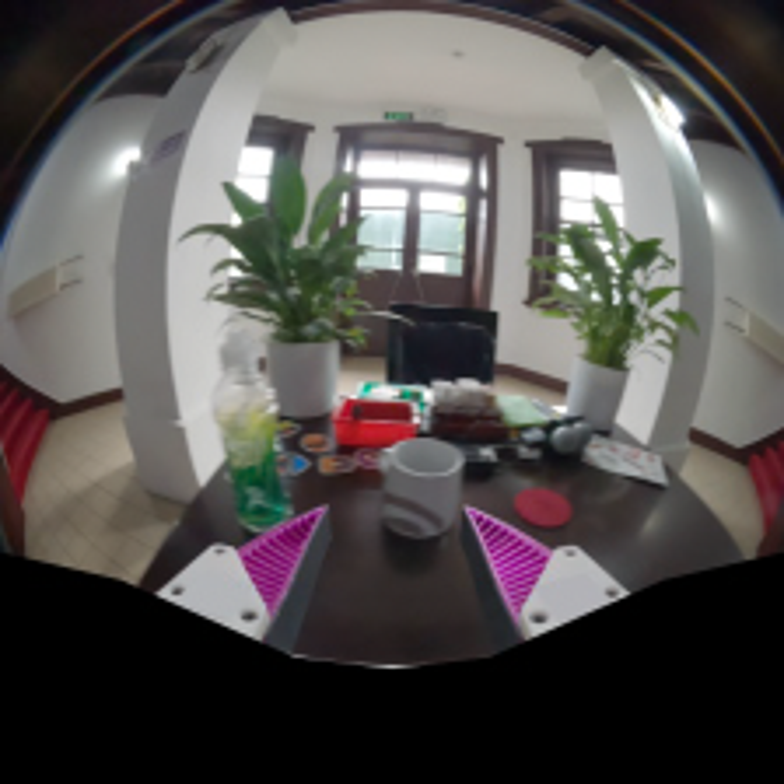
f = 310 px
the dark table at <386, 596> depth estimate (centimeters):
22.6
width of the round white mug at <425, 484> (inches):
3.0
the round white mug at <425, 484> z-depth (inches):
10.8
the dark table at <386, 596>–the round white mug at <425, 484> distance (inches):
4.4
